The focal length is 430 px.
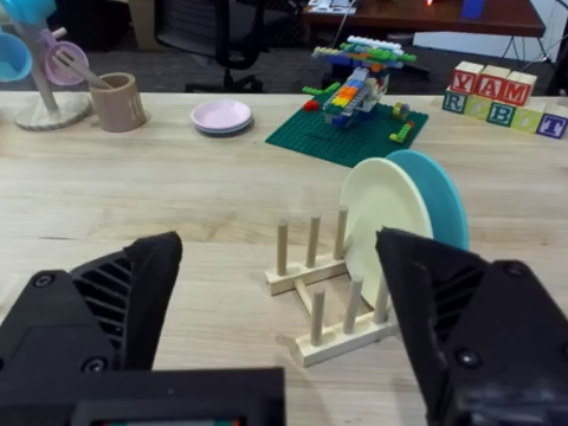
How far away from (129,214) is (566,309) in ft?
1.299

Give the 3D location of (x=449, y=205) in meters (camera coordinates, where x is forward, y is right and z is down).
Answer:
(0.276, 0.105, -0.005)

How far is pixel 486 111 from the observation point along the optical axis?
22.32 inches

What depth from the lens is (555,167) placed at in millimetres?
492

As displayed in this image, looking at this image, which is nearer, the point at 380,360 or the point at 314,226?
the point at 380,360

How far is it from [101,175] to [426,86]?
93.33 inches

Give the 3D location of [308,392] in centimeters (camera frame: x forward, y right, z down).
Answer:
(29.4, 1.6, 12.1)

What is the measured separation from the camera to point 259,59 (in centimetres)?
268.4

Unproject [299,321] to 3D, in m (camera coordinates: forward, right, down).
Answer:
(0.338, 0.012, 0.084)

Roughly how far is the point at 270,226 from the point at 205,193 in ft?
0.287

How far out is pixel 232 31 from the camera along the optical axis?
1819 mm

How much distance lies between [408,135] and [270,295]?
301mm

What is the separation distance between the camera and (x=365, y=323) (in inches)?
12.51

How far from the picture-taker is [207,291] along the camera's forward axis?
0.361 meters

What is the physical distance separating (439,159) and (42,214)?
0.438m

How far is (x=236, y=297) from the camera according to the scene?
355 mm

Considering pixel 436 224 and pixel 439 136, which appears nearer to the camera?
pixel 436 224

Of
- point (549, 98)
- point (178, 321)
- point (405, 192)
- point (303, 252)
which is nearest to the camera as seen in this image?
point (405, 192)

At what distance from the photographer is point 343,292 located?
1.173 ft

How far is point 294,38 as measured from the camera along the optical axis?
9.070 ft

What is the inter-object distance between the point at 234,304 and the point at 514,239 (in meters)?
0.264

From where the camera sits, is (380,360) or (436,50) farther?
(436,50)

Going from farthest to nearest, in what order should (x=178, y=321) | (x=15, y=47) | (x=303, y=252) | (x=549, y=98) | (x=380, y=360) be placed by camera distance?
(x=549, y=98)
(x=15, y=47)
(x=303, y=252)
(x=178, y=321)
(x=380, y=360)
